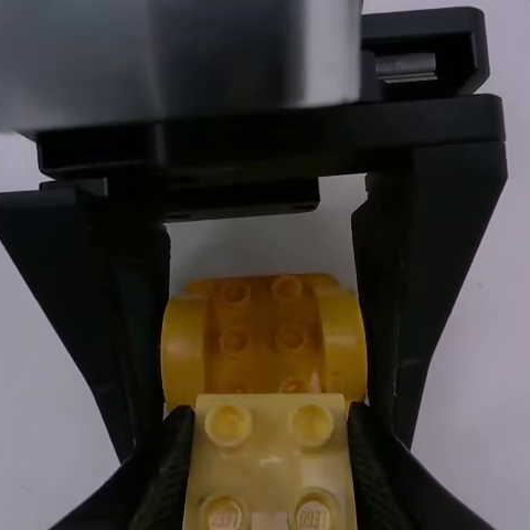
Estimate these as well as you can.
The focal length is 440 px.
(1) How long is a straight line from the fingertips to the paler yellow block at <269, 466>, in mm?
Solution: 10 mm
